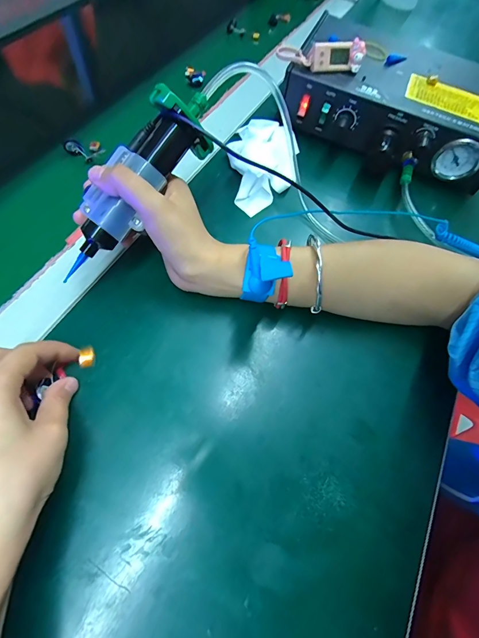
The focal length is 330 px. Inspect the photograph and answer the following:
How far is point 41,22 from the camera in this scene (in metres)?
1.122

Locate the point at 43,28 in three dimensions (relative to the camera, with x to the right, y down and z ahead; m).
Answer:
(-0.683, -1.013, 1.146)

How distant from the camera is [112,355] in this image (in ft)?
0.799

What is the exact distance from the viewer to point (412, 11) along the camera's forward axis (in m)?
0.608

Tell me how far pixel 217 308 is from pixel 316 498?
0.498 ft

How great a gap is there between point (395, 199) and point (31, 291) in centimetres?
35.9

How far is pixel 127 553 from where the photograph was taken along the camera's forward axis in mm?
192

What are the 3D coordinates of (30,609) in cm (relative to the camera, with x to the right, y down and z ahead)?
(-11.0, 15.3, 17.4)

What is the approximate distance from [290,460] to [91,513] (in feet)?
0.423

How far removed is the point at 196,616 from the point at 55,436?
0.416 feet

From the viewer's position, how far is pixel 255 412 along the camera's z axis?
0.779 feet

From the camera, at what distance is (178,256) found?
0.230 metres

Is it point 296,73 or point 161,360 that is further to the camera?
point 296,73

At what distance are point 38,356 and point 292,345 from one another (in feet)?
0.582

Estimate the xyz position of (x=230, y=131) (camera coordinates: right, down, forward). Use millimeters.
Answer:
(-11, -218, 382)

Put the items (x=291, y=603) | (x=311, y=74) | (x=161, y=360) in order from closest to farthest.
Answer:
1. (x=291, y=603)
2. (x=161, y=360)
3. (x=311, y=74)

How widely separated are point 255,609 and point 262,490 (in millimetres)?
60

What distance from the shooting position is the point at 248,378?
24.8 cm

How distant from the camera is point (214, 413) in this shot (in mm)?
235

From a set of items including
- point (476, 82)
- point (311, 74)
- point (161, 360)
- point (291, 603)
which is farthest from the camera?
point (476, 82)

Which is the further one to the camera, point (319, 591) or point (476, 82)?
point (476, 82)

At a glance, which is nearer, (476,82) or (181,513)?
(181,513)

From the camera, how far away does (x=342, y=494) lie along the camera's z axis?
21.9cm
